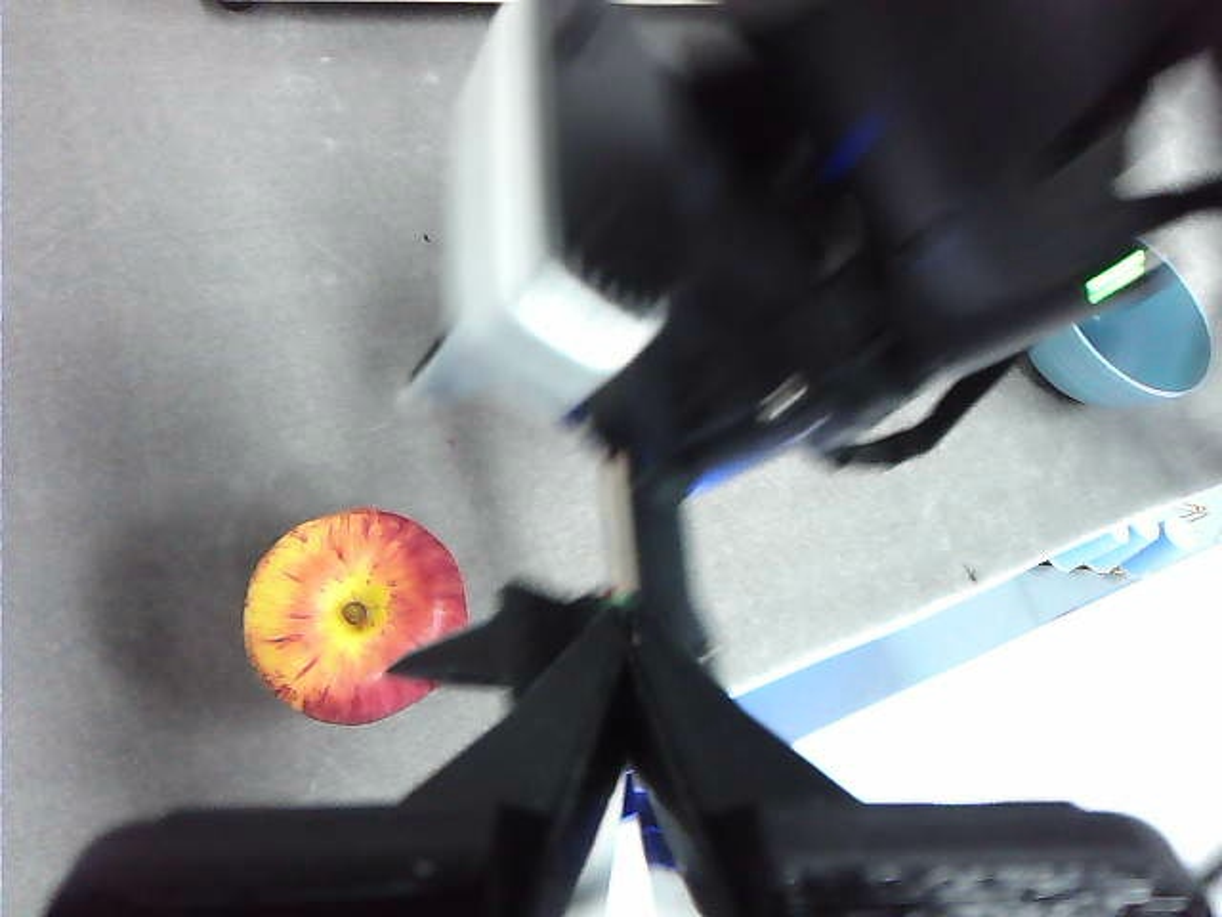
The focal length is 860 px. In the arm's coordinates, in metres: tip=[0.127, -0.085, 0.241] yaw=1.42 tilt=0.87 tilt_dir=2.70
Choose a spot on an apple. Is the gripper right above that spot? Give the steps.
Apple: at (358, 587)
Going straight down, the gripper lands at: (425, 810)
Gap right in the image ≈ -0.037 m
Gap up in the image ≈ 0.061 m
Image right, in the arm's axes = (cos(yaw), sin(yaw)) = (cos(1.42), sin(1.42)) = (0.150, 0.989)
Image up, in the arm's axes = (-sin(yaw), cos(yaw)) = (-0.989, 0.150)
Move = gap right · image right + gap up · image up = -0.037 · (0.150, 0.989) + 0.061 · (-0.989, 0.150) = (-0.066, -0.027) m
Target = tip + move = (0.127, -0.085) + (-0.066, -0.027) = (0.061, -0.112) m
Length of the move = √((-0.066)² + (-0.027)²) = 0.071 m
Lined up (within 0.02 m)? 0.071 ≥ 0.02, so no
